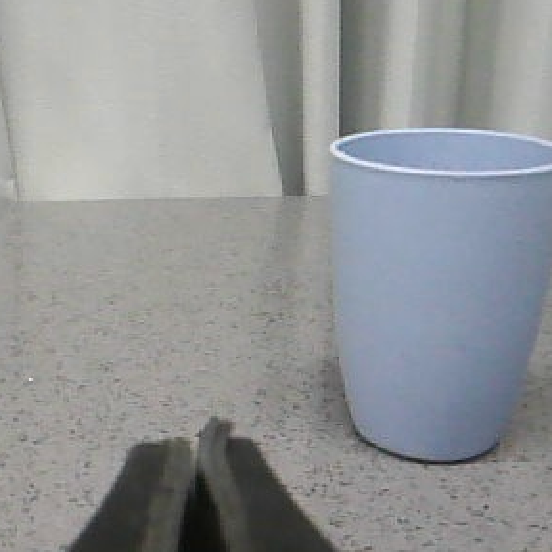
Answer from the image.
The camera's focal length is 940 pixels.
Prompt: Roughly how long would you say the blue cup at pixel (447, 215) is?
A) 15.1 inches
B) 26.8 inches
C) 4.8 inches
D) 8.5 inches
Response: C) 4.8 inches

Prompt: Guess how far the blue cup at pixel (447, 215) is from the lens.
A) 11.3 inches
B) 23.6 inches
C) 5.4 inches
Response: A) 11.3 inches

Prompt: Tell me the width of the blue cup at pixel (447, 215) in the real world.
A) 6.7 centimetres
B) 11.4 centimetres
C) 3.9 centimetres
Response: A) 6.7 centimetres

